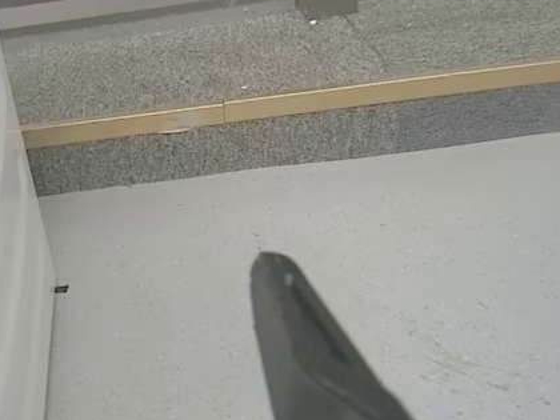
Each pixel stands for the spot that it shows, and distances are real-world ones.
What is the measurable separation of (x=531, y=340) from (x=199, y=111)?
0.471 meters

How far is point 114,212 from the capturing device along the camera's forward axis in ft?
2.914

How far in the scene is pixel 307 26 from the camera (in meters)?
1.087

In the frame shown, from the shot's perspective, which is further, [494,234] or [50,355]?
[494,234]

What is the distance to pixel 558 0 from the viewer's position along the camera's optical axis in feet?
3.726

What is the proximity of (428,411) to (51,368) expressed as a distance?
37.1 centimetres

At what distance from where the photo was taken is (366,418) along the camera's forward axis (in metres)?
0.083

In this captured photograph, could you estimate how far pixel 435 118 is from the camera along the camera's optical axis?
987 mm

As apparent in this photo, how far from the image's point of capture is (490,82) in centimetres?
97.3

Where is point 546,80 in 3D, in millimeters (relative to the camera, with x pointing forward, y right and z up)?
(989, 351, 178)

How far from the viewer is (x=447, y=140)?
101.3 cm

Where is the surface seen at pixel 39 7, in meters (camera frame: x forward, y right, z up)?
(1.032, -0.398, 0.340)

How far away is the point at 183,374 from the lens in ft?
2.222

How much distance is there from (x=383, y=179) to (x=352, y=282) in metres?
0.211

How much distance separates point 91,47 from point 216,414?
659 mm

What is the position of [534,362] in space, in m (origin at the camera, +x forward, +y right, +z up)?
(0.710, 0.236, -0.145)

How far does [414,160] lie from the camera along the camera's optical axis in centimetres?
98.6

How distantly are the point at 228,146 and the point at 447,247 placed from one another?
1.016ft

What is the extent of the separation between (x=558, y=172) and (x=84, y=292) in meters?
0.637
